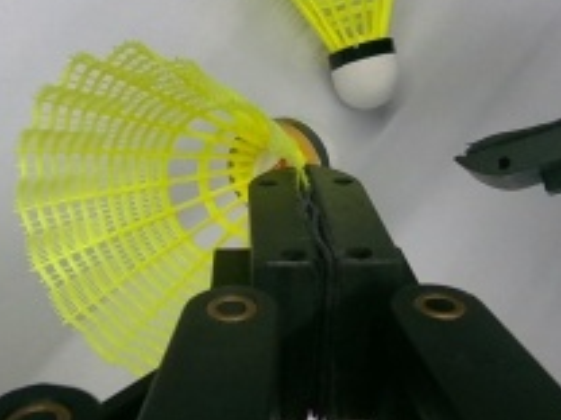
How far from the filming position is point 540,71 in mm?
280

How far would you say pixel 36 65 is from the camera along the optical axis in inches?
8.84

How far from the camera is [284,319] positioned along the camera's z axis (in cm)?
8.7

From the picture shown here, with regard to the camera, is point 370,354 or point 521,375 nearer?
point 521,375

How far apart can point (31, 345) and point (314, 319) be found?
147mm

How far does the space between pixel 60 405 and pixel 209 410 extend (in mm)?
17

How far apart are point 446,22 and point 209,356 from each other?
0.245 meters

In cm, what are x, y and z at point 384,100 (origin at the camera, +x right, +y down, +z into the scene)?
(4.1, -4.3, 23.8)

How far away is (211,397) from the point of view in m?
0.062

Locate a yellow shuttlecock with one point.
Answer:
[133,216]

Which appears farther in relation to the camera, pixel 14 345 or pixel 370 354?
pixel 14 345

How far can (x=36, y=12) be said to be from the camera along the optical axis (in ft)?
0.754

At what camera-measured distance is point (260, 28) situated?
0.824 ft

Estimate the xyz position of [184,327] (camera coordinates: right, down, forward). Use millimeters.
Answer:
(-13, 15, 75)

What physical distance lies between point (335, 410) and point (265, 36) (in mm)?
194

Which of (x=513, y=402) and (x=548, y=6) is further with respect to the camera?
(x=548, y=6)

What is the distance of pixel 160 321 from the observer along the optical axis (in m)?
0.146

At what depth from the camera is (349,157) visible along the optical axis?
0.806 ft
